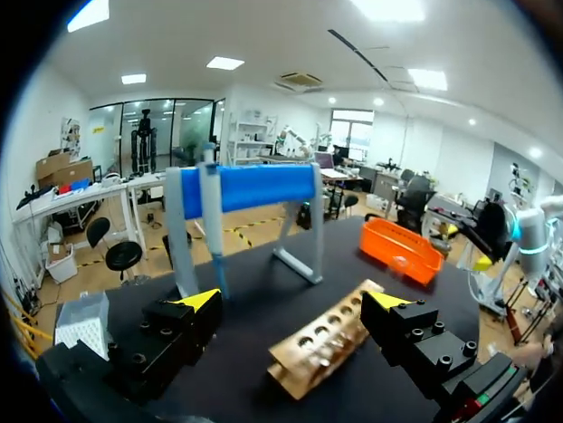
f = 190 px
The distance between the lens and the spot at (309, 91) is 415 cm.
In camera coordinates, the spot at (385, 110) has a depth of 423 cm.
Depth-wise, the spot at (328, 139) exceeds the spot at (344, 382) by 331 cm.
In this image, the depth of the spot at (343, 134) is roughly 570 cm.
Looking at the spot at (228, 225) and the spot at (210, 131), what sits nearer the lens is the spot at (228, 225).
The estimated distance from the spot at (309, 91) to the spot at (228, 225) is 392 cm.
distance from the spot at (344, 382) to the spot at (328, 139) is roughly 381 cm
